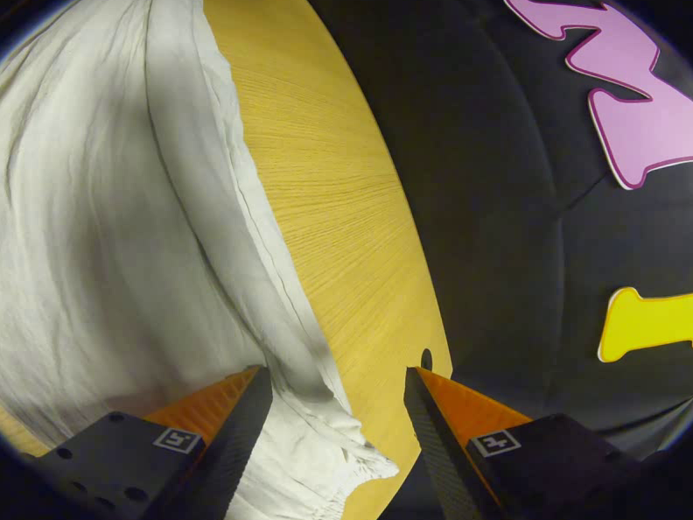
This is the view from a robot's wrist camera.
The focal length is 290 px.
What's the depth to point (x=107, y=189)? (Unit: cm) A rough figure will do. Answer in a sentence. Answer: The distance from the camera to point (x=107, y=189) is 9 centimetres.
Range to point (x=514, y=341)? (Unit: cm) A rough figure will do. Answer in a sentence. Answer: The range from the camera to point (x=514, y=341) is 46 centimetres.
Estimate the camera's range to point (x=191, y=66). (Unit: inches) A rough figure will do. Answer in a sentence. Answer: In this image, the depth of point (x=191, y=66) is roughly 5 inches.
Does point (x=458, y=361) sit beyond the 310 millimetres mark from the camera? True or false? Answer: true
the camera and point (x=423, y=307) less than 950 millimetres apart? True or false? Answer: true
